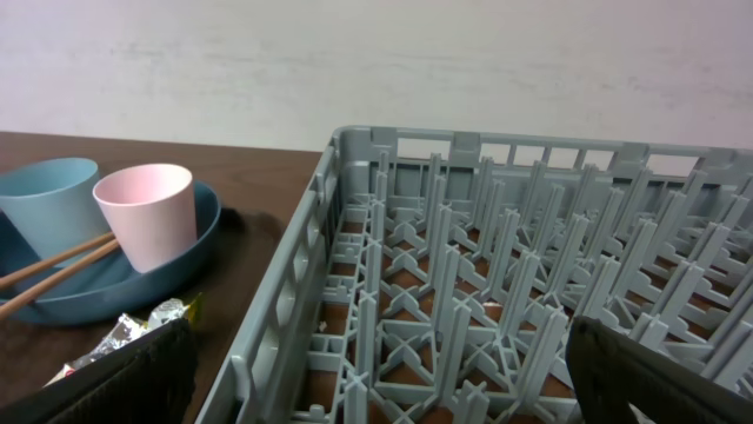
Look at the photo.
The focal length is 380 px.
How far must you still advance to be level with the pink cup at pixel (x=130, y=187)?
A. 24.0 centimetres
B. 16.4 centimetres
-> A
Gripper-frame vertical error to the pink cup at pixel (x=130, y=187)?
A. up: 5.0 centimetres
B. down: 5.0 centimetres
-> B
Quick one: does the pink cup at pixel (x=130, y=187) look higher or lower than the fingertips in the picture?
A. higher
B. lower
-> A
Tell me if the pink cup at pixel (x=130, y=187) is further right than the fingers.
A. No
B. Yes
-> A
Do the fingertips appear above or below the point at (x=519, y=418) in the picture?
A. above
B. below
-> A
